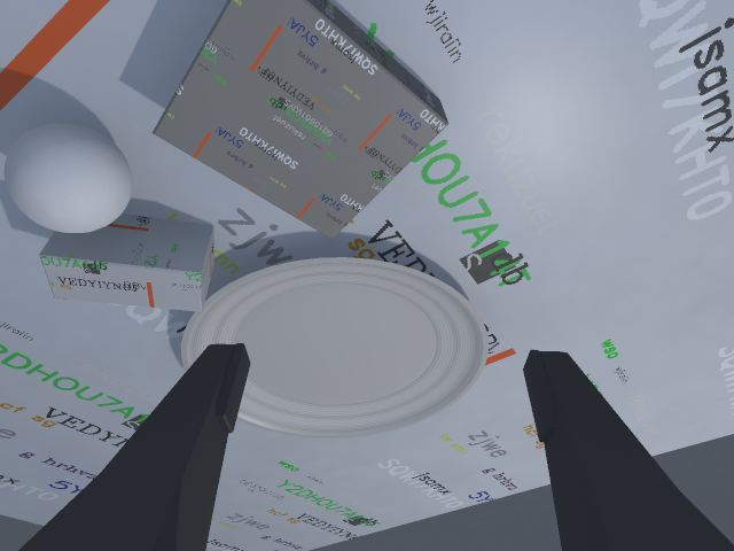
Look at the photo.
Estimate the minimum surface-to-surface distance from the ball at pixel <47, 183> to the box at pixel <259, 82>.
0.8 inches
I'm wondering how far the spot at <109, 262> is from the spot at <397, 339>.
7.1 inches
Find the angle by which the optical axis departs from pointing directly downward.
45°
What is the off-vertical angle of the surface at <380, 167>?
90°
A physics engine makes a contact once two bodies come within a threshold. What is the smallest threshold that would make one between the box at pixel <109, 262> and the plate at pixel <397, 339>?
0.3 inches
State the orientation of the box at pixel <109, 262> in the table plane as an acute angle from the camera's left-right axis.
12°
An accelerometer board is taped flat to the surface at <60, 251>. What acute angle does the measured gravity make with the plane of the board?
2°
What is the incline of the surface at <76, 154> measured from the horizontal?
66°
